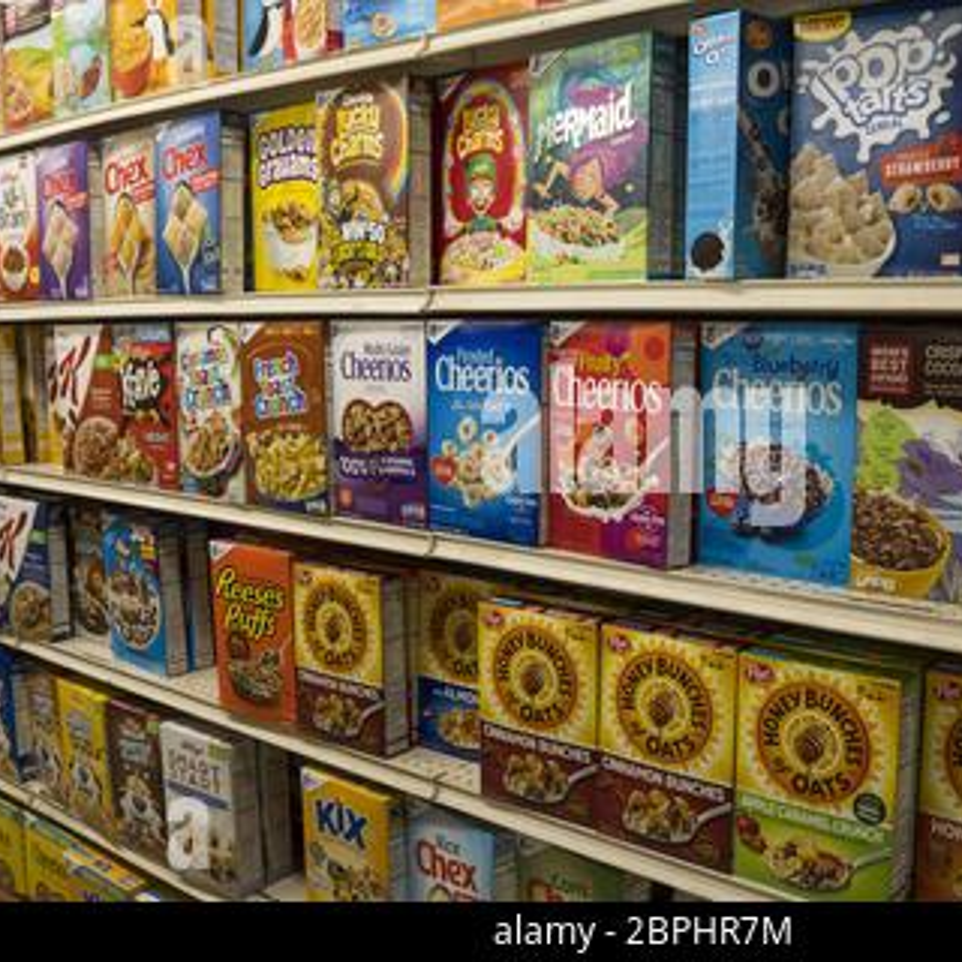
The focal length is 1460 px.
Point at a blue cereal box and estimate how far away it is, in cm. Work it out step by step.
Location: (738, 148)
Endpoints: (735, 278), (741, 13)
Span in pixels = √((741 - 735)² + (278 - 13)²) = 265 px
True span ≈ 28.4 cm
Distance = focal length · true span / span in pixels = 1460 · 28.4 / 265 = 156.5 cm
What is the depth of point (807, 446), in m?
1.594
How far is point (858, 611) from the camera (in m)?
1.541
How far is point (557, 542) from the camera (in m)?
1.792
